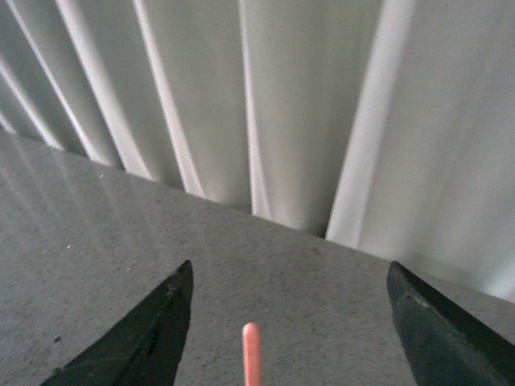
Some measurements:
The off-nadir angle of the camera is 50 degrees.
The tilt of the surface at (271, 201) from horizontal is 87 degrees.
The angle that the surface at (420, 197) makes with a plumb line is 2 degrees.
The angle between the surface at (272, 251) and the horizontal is 0 degrees.
